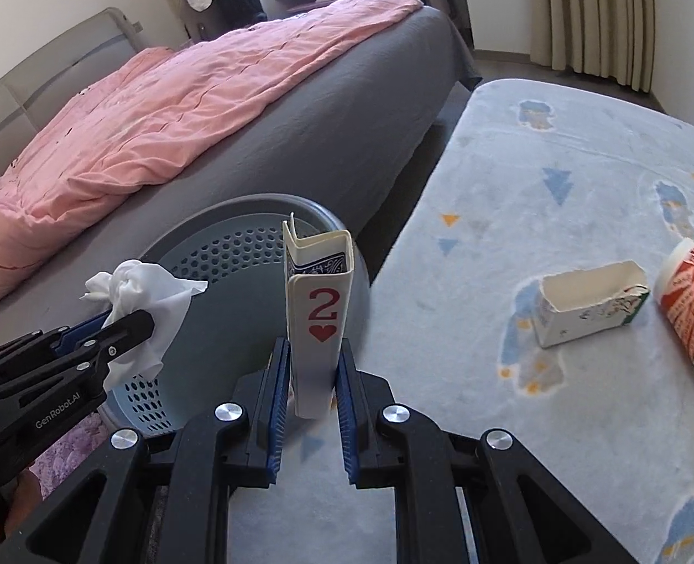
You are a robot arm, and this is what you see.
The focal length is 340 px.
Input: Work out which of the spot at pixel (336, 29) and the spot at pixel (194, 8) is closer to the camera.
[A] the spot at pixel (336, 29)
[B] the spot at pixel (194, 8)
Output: A
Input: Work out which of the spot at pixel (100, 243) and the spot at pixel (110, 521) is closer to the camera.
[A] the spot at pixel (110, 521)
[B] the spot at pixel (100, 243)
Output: A
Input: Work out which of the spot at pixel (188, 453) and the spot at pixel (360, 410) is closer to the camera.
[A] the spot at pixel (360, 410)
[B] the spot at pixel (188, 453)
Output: B
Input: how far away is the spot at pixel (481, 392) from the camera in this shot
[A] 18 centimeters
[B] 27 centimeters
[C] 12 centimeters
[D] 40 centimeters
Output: A
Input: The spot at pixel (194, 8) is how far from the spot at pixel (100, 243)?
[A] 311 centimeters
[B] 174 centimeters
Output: B
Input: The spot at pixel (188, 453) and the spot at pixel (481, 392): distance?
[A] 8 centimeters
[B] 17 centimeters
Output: B
